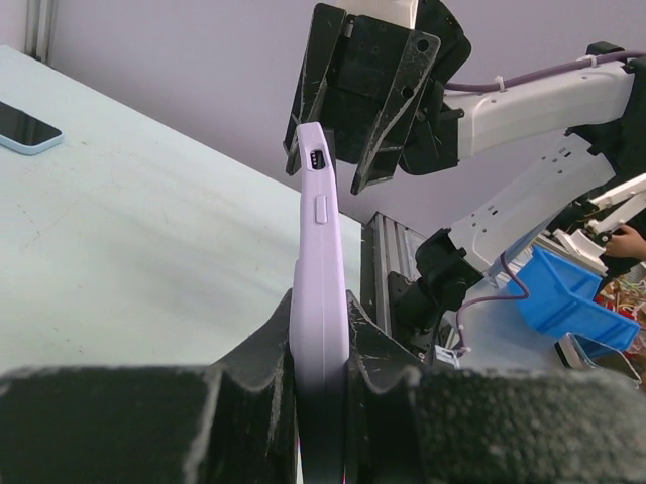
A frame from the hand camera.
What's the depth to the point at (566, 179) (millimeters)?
456
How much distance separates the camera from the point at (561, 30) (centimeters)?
65.1
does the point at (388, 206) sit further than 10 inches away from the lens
yes
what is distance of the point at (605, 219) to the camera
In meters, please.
1.305
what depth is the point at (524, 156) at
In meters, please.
0.789
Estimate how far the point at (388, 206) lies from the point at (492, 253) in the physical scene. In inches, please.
14.9
